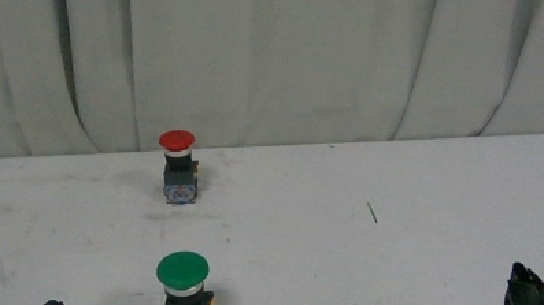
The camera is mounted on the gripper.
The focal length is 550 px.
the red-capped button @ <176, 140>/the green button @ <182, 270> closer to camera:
the green button
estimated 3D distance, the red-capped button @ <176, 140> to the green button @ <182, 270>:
21.4 cm
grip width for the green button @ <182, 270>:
3.7 cm
